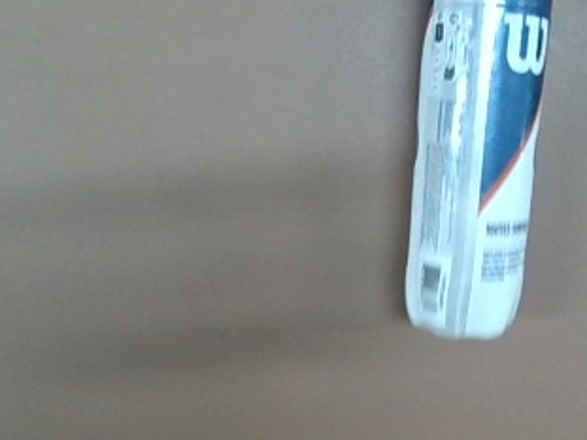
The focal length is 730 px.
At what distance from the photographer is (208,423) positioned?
54.1 cm

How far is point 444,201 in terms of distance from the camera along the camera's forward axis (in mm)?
428

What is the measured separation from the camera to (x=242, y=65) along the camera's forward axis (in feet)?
1.62

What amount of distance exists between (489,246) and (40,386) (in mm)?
346

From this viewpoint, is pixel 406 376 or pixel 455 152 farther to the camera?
pixel 406 376

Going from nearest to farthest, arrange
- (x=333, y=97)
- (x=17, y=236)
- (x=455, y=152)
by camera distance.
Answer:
(x=455, y=152) → (x=333, y=97) → (x=17, y=236)

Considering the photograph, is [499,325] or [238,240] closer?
[499,325]

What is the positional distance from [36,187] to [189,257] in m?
0.11

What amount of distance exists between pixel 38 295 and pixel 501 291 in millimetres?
325

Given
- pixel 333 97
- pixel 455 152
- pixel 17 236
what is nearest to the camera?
pixel 455 152

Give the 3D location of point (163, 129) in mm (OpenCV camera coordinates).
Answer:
(-85, -58, 507)

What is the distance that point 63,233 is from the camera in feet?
1.73

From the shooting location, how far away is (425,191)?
0.44 metres

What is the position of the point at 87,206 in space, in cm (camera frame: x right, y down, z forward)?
(-14.0, -0.7, 52.3)

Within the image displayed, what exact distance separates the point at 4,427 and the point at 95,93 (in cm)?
26.1

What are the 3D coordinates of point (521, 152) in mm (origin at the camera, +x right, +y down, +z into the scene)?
(132, -39, 420)

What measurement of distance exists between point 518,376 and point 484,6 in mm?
257

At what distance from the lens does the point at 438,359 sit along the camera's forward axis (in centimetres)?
51.1

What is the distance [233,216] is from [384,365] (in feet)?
0.49

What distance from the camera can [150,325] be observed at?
533 mm

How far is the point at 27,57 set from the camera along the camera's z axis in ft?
1.67

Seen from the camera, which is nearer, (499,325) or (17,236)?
(499,325)

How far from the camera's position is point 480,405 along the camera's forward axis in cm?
51.3
